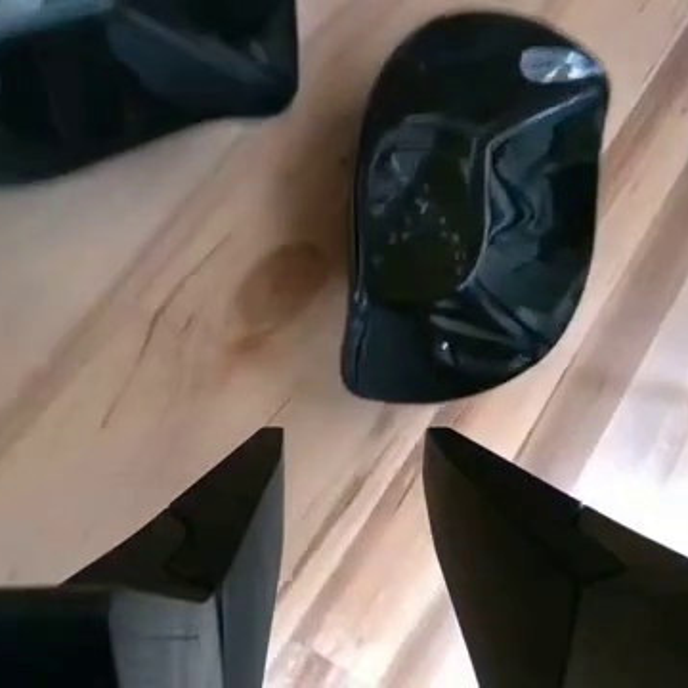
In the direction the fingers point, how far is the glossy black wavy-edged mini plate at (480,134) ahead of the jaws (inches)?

Approx. 1.9 inches.

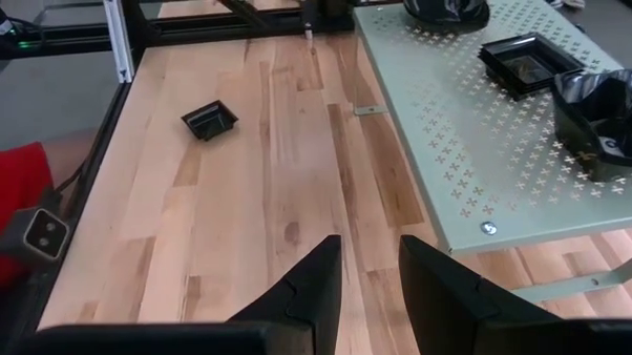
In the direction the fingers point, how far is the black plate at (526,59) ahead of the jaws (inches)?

Approx. 9.1 inches.

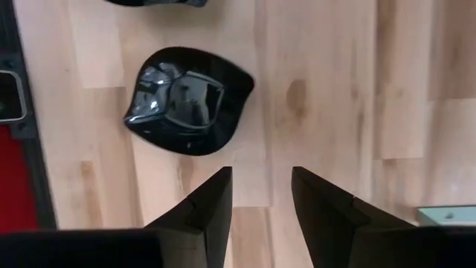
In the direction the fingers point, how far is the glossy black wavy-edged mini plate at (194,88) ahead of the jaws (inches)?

Approx. 3.6 inches.

